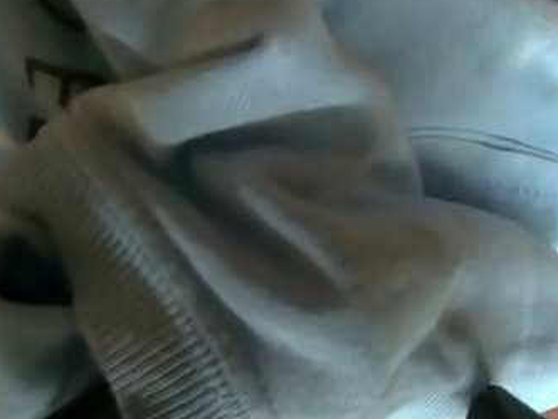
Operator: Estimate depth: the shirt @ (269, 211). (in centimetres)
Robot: 8.8 centimetres
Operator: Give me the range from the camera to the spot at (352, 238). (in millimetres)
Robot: 90 millimetres
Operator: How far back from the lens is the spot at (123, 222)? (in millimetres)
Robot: 82 millimetres
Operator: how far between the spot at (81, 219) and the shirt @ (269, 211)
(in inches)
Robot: 1.1 inches
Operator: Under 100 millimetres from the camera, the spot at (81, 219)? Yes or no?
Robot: yes
